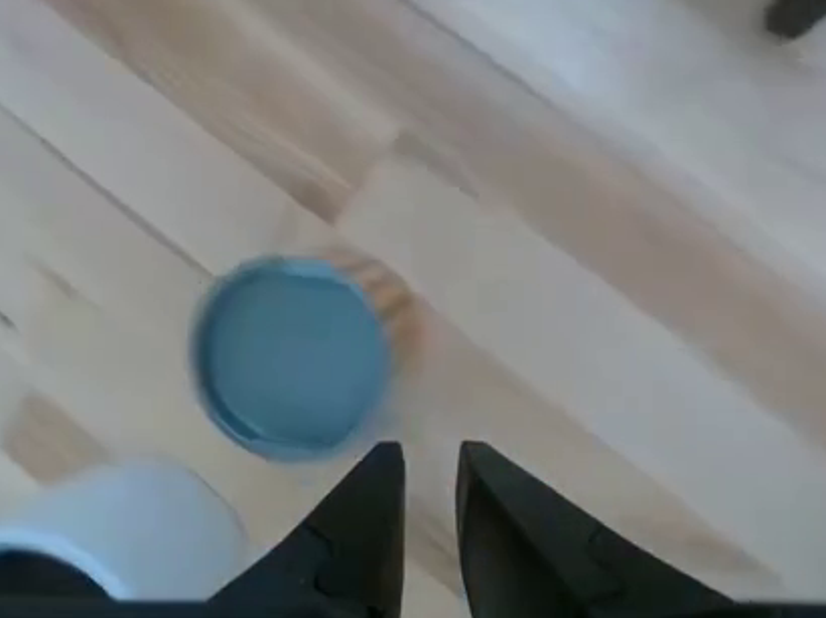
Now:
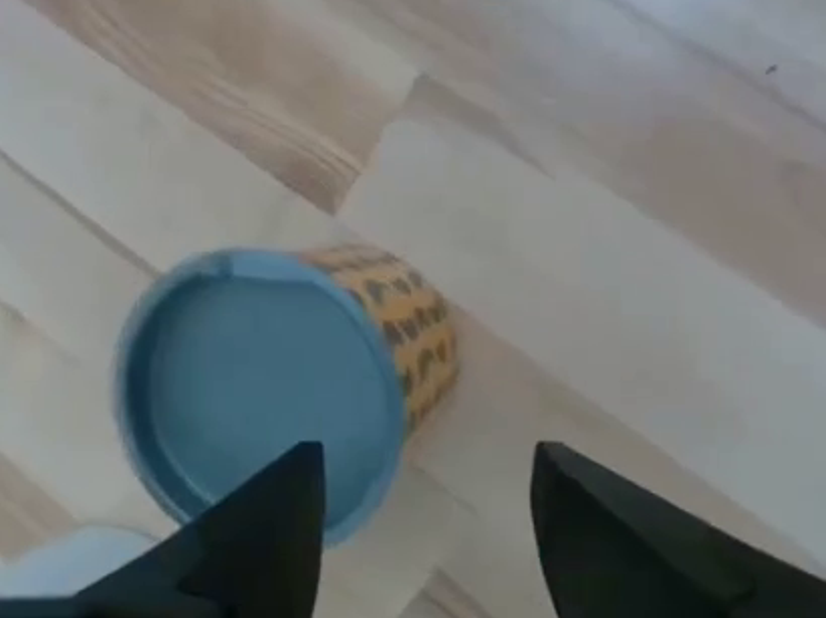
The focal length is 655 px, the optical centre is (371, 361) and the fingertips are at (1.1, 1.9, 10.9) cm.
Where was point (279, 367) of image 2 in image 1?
[309, 337]
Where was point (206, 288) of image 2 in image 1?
[262, 280]
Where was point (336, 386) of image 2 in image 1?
[347, 351]
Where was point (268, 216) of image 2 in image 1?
[282, 224]
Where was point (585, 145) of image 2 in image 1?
[516, 193]
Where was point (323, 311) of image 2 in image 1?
[344, 301]
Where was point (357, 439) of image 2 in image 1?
[359, 387]
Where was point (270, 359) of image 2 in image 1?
[303, 331]
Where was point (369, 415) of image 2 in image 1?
[368, 372]
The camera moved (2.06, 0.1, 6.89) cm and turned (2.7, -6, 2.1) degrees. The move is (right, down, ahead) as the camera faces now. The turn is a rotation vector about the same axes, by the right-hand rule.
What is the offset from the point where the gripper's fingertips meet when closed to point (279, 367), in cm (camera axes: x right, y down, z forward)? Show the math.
Same point in image 1: (309, 337)
Lens distortion: small
Corrected for the turn = (309, 337) rotated by (-2.7, 6, -2.1) degrees = (378, 369)
Disparity in x = 378 − 279 = 99 px
Pixels from centre = 378 − 371 = 7 px
Depth = (focal length × move right − pixels from centre × move ahead) ÷ disparity = (655 × 2.06 − 7 × 6.89) ÷ 99 = (1349.3 − 48.23) ÷ 99 = 1301.07 ÷ 99 = 13.1 cm
Right of the camera = (x − centre x) × depth ÷ focal length = (279 − 371) × 13.1 ÷ 655 = -1.8 cm
Down from the camera = (y − centre y) × depth ÷ focal length = (367 − 361) × 13.1 ÷ 655 = 0.1 cm
From the fingertips = (right, down, depth) − fingertips = (-1.8, 0.1, 13.1) − (1.1, 1.9, 10.9) = (-2.9, -1.8, 2.2) cm
Between the fingers? no
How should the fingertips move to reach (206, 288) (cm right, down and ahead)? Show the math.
Same point in image 1: (262, 280)
Lens distortion: small
Corrected for the turn = (262, 280) rotated by (-2.7, 6, -2.1) degrees = (330, 315)
Disparity in x = 330 − 206 = 124 px
Pixels from centre = 330 − 371 = -41 px
Depth = (focal length × move right − pixels from centre × move ahead) ÷ disparity = (655 × 2.06 − (-41) × 6.89) ÷ 124 = (1349.3 − (-282.49)) ÷ 124 = 1631.79 ÷ 124 = 13.2 cm
Right of the camera = (x − centre x) × depth ÷ focal length = (206 − 371) × 13.2 ÷ 655 = -3.3 cm
Down from the camera = (y − centre y) × depth ÷ focal length = (288 − 361) × 13.2 ÷ 655 = -1.5 cm
From the fingertips = (right, down, depth) − fingertips = (-3.3, -1.5, 13.2) − (1.1, 1.9, 10.9) = (-4.4, -3.4, 2.3) cm
Between the fingers? no
